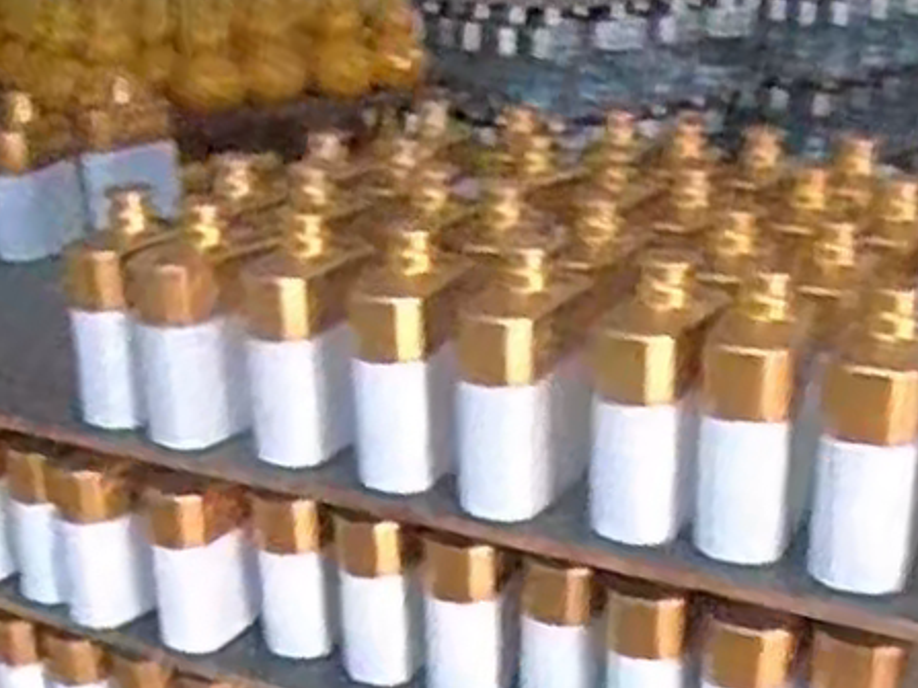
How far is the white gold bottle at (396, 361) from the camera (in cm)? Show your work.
Edge pixels: (398, 227), (409, 495)
Real span ≈ 17.3 cm
Apparent span = √((409 - 398)² + (495 - 227)²) = 268 px
Focal length ≈ 1410 px
Distance = focal length · real span / apparent span = 1410 · 17.3 / 268 = 91.0 cm
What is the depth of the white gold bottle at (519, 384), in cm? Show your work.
Edge pixels: (513, 249), (511, 522)
Real span ≈ 17.1 cm
Apparent span = √((513 - 511)² + (522 - 249)²) = 273 px
Distance = focal length · real span / apparent span = 1410 · 17.1 / 273 = 88.3 cm
